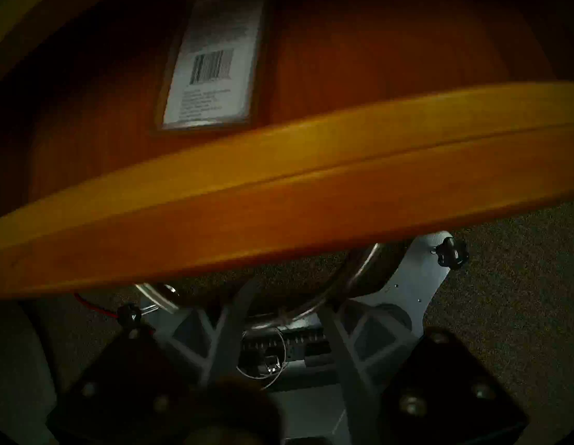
Could you estimate how much farther the point at x=271, y=286 is from the camera than the point at x=162, y=129 in millimetres? No need to be exact. Leave out the unit.

499

From this vantage point, how far off is the point at x=495, y=246 in millimetres? No need to be exact. Leave out the unit.

573

Say the depth of the point at x=502, y=292. Measure in millimetres. No need to be exact. Leave out the unit.

562

What is the true 3D distance from the point at x=500, y=306 to the point at x=271, y=286 in millimetres? No need to be exact. Leave out the unit.

590

For this image, determine the depth of the point at x=339, y=64. Measure in millimetres. No need to be exact. Leave out the unit.

138

does the camera sit more than 400 mm from the point at x=500, y=306

yes

Check: the point at x=134, y=129 nearer than 74 mm to camera?

no

